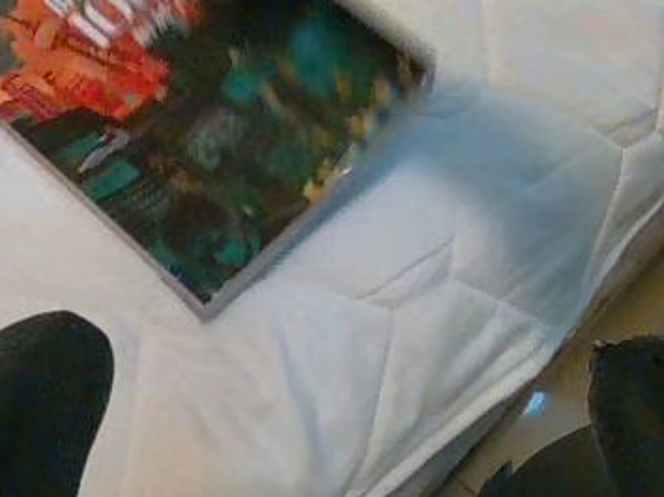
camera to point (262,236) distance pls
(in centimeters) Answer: 34.0 cm.
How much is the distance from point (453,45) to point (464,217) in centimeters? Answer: 11.3 cm.
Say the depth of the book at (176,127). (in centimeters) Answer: 35.2 cm.
